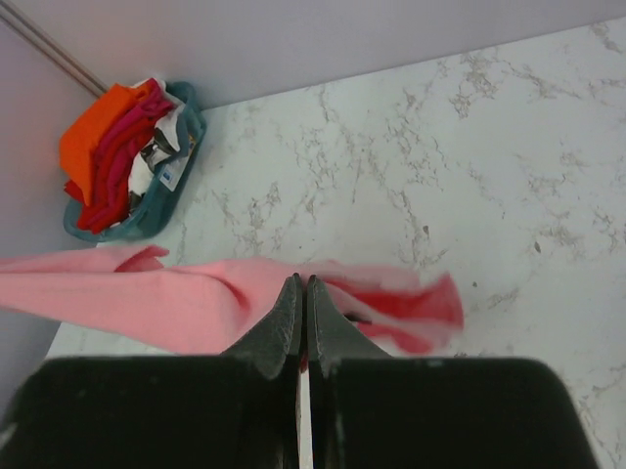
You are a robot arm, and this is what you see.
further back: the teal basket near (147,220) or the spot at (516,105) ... teal basket near (147,220)
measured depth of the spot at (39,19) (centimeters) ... 72.7
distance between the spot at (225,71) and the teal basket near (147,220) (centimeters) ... 32.9
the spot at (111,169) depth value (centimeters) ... 66.4
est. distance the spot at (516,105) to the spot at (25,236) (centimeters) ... 89.6
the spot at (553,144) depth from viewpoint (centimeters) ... 47.4
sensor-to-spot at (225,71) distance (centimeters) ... 75.3
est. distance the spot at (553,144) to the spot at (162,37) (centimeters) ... 67.6
